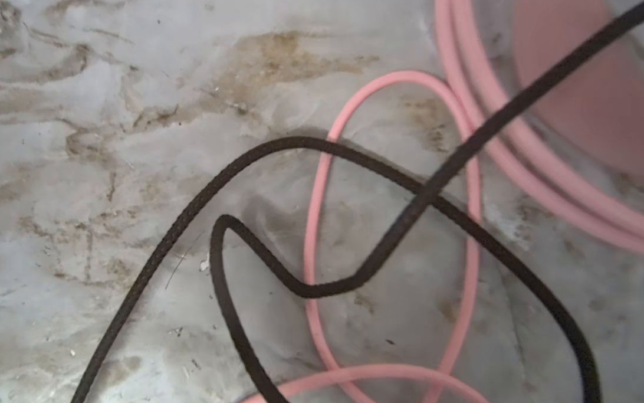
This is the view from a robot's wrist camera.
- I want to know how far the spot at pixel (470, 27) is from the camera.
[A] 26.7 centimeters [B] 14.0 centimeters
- B
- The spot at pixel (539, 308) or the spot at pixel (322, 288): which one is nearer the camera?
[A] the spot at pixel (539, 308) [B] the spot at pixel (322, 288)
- B
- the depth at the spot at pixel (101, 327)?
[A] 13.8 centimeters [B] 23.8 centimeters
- A
